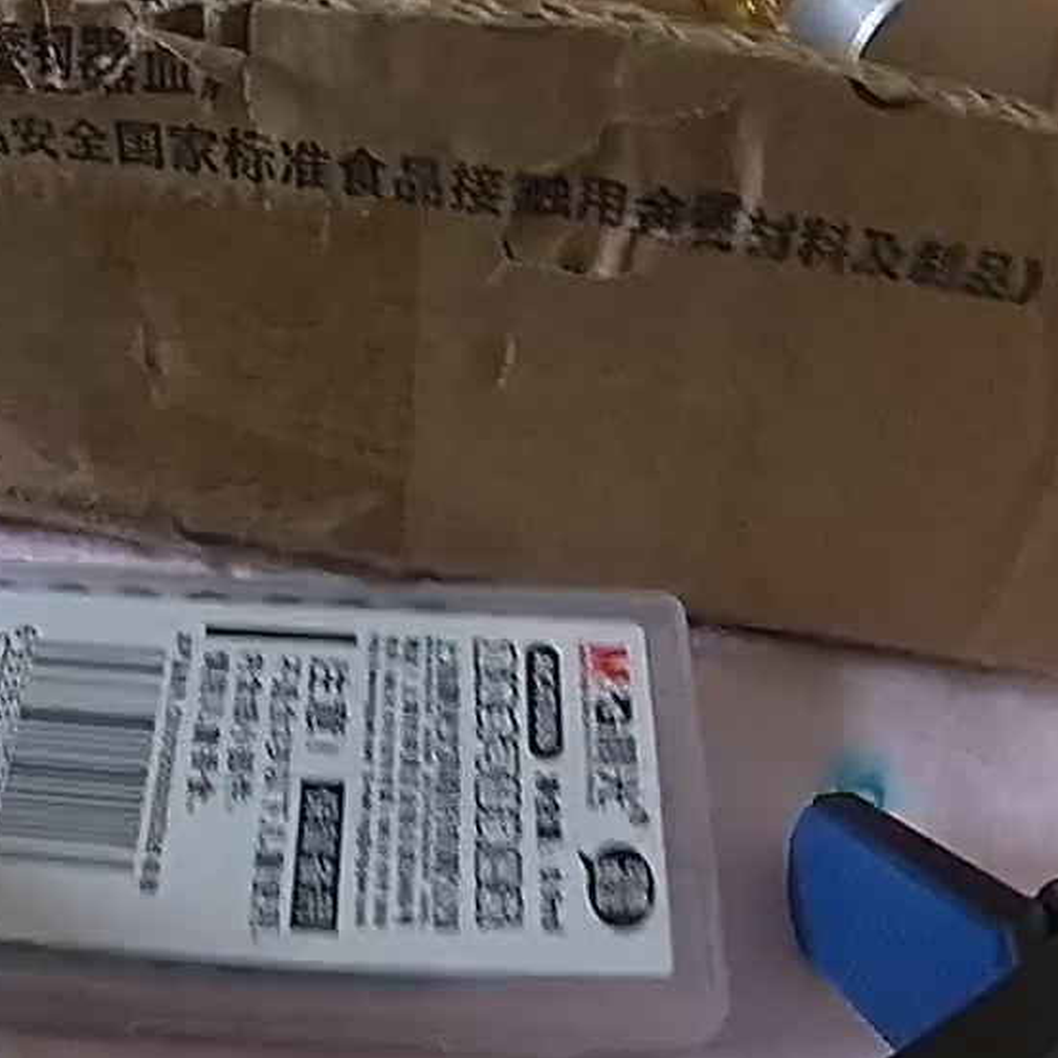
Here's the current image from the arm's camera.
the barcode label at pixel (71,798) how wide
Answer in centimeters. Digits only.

1.6

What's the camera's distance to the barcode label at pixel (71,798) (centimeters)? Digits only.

14.6

